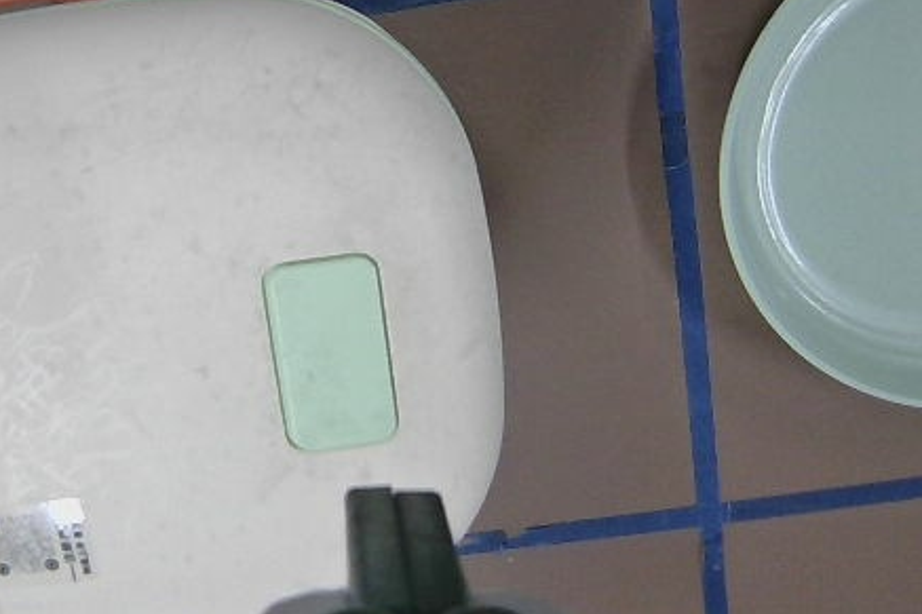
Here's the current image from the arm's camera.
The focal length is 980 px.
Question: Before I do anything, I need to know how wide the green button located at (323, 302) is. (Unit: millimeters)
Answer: 26 mm

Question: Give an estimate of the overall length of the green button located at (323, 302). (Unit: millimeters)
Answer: 45 mm

